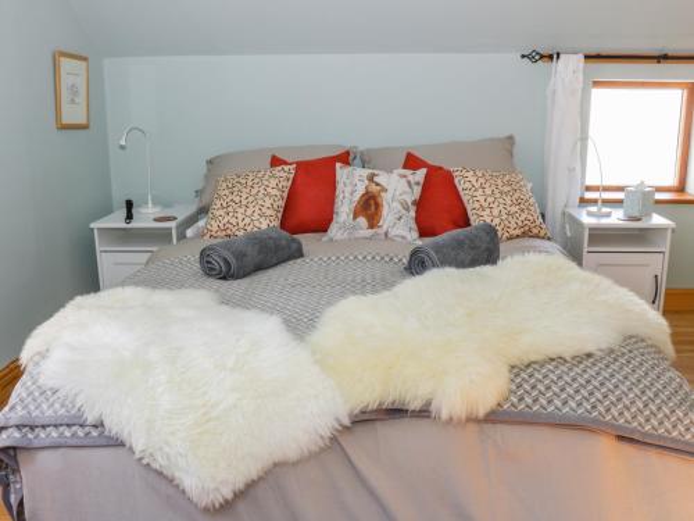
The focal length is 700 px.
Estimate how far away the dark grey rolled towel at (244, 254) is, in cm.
236.1
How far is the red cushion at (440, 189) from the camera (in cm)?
299.2
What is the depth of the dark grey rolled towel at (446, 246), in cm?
234.8
